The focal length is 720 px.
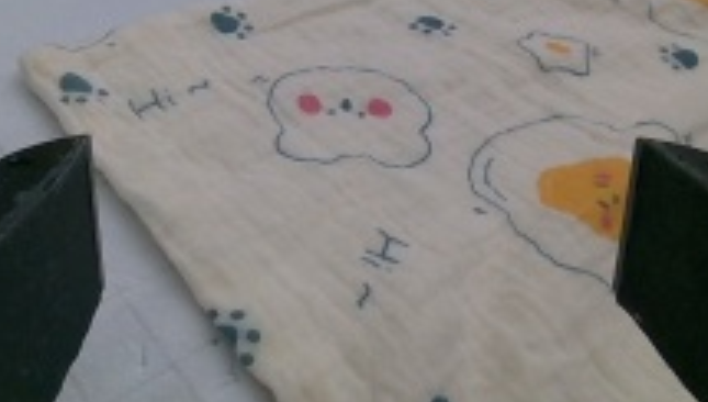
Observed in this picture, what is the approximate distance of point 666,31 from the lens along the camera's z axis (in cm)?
31.6

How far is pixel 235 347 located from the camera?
17.0cm

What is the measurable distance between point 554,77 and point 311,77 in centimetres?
9.5

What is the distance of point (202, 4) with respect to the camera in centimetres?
26.8

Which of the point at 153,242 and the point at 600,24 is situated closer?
the point at 153,242

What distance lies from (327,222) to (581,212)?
3.13 inches

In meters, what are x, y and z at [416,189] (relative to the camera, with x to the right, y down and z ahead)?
(0.018, -0.004, 0.219)

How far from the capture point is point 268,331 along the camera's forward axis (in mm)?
175

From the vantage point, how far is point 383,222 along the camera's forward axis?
8.14 inches

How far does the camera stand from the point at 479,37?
0.29 m

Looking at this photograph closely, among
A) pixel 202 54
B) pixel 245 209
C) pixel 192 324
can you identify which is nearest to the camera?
pixel 192 324

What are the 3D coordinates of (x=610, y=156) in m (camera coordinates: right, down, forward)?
(0.085, -0.015, 0.247)

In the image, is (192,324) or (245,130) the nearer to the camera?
(192,324)

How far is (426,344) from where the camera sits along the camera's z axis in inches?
7.13

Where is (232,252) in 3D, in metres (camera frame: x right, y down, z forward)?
(-0.033, 0.013, 0.189)

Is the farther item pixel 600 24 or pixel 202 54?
pixel 600 24

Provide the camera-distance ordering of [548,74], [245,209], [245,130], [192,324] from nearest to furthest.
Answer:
[192,324] < [245,209] < [245,130] < [548,74]

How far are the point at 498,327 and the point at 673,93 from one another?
145 mm

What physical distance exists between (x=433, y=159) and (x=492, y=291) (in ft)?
0.17

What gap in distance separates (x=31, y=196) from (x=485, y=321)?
134 mm

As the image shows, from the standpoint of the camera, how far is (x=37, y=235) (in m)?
0.08

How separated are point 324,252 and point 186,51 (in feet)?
0.32

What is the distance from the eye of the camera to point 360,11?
28.5 cm
